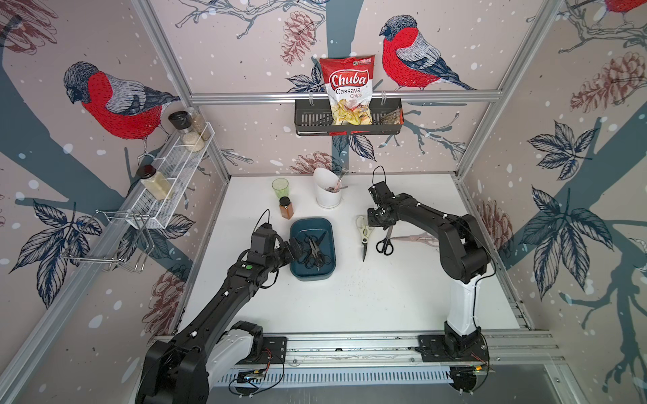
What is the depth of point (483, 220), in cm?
109.8
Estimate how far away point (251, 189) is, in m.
1.216
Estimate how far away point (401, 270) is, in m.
0.908
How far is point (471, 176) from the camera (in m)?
1.234
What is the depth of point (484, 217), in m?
1.095
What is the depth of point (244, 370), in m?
0.732
